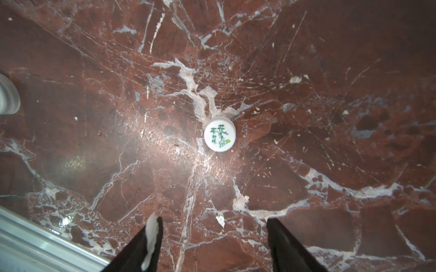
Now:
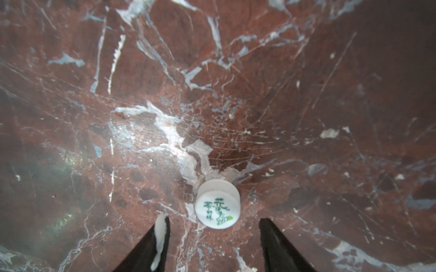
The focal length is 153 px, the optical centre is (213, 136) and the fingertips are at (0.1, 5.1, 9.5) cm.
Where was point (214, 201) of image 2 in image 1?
[218, 127]
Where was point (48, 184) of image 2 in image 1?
[97, 124]
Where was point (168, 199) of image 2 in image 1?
[184, 134]
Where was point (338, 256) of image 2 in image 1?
[309, 182]
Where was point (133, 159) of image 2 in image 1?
[161, 101]
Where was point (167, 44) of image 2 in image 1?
[191, 19]
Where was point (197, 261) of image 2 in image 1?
[203, 190]
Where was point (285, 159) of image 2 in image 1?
[266, 100]
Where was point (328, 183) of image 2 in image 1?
[297, 118]
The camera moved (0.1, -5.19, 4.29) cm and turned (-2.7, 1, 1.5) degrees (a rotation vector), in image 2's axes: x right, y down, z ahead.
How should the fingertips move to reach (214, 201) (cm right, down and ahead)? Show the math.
In image 1: (218, 127)
Lens distortion: small
Without the rotation = (218, 127) rotated by (2.7, -1, -1.5) degrees = (215, 120)
Disparity in y = 120 - 201 = -81 px
Pixels from centre = 120 - 136 = -16 px
Depth = (focal length * move down - pixels from centre * move ahead) / disparity = (153 * (-5.19) - (-16) * 4.29) / (-81) = (-794.07 - (-68.64)) / (-81) = -725.43 / (-81) = 9.0 cm
Right of the camera: about 0.1 cm
Down from the camera: about 3.5 cm
Offset = (right, down, depth) - fingertips = (0.1, 3.5, 9.0) - (0.1, 5.1, 9.5) = (0.0, -1.6, -0.5) cm
Is that point where the fingertips would close? maybe
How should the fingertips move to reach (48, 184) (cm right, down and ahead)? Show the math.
In image 1: (97, 124)
Lens distortion: small
Without the rotation = (97, 124) rotated by (2.7, -1, -1.5) degrees = (92, 120)
Disparity in y = 120 - 184 = -64 px
Pixels from centre = 120 - 136 = -16 px
Depth = (focal length * move down - pixels from centre * move ahead) / disparity = (153 * (-5.19) - (-16) * 4.29) / (-64) = (-794.07 - (-68.64)) / (-64) = -725.43 / (-64) = 11.3 cm
Right of the camera: about -12.1 cm
Down from the camera: about 3.3 cm
Offset = (right, down, depth) - fingertips = (-12.1, 3.3, 11.3) - (0.1, 5.1, 9.5) = (-12.2, -1.8, 1.8) cm
Is that point where the fingertips would close? no
